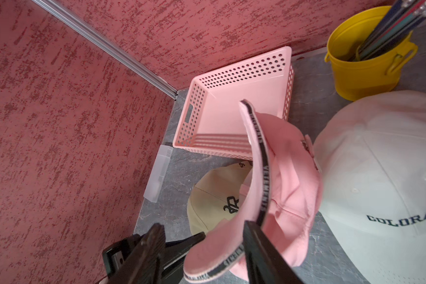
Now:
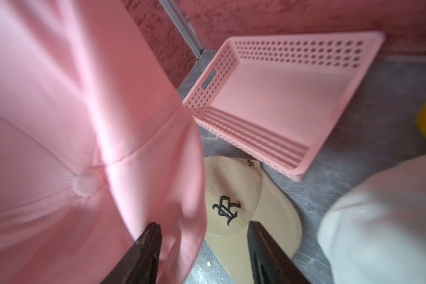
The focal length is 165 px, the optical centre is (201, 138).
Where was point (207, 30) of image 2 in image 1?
[175, 76]
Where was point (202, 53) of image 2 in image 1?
[176, 94]
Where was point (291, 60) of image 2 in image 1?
[244, 78]
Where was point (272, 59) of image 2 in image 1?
[231, 82]
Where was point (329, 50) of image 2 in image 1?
[265, 64]
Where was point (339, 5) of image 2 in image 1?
[259, 34]
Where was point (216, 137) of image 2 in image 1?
[210, 155]
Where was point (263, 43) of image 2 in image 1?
[220, 73]
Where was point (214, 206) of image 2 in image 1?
[225, 207]
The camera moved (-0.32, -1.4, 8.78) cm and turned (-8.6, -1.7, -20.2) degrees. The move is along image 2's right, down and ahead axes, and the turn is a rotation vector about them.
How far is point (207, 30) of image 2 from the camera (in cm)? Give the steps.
Match in image 1: (175, 76)
Lens distortion: small, but non-square pixels can throw off triangulation
Depth: about 62.3 cm
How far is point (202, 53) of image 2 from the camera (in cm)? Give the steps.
Match in image 1: (176, 94)
Lens distortion: small, but non-square pixels can throw off triangulation
Depth: about 74.2 cm
